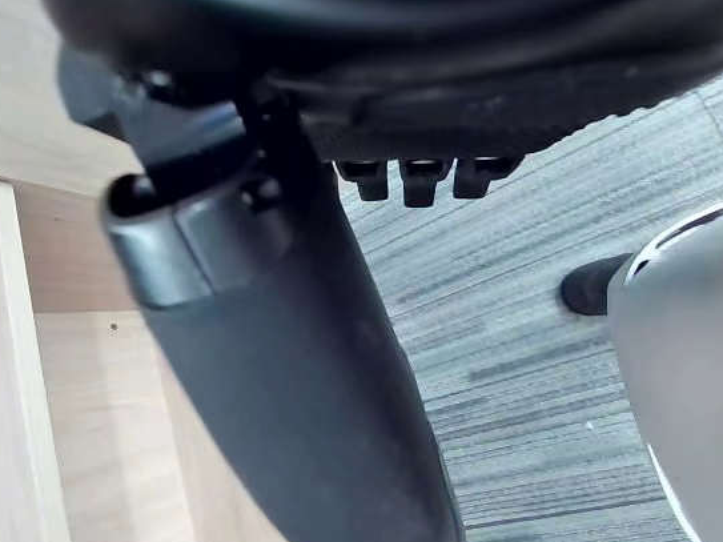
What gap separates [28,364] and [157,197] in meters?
0.374

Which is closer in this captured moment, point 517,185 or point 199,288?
point 199,288

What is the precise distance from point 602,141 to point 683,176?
0.102 metres

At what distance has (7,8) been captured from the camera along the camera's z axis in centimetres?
23.5

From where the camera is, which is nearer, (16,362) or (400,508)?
(400,508)

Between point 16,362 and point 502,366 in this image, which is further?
point 502,366

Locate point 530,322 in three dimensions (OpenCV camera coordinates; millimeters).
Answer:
(238, 72, 576)

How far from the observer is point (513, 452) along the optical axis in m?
0.584

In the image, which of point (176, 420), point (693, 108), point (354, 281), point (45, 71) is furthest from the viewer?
point (176, 420)

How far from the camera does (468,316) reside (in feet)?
2.017

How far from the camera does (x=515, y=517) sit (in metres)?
0.580

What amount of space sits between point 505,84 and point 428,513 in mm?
69

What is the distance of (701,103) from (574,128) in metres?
0.608

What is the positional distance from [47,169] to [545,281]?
0.589 metres

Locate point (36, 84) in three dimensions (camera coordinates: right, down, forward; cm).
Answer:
(-23.7, -13.6, 28.2)

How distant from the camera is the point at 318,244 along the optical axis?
0.055 m

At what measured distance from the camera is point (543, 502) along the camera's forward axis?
0.565m

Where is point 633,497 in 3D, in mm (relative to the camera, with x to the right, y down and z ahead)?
(340, 283, 520)

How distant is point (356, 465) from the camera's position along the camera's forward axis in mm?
62

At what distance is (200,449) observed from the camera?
731 mm

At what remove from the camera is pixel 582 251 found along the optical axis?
54.9cm

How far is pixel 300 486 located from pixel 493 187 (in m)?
0.598

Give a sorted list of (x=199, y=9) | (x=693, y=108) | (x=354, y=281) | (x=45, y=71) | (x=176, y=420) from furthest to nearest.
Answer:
1. (x=176, y=420)
2. (x=693, y=108)
3. (x=45, y=71)
4. (x=354, y=281)
5. (x=199, y=9)
